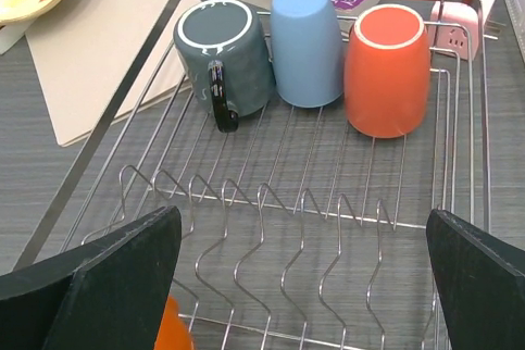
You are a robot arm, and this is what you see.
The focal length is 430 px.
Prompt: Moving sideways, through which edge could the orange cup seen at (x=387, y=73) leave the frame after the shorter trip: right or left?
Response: right

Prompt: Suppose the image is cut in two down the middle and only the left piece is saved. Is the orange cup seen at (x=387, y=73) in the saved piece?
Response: no

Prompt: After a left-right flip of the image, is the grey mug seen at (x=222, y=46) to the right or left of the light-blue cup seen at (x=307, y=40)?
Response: right

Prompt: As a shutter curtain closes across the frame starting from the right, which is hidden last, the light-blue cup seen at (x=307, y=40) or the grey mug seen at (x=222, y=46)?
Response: the grey mug

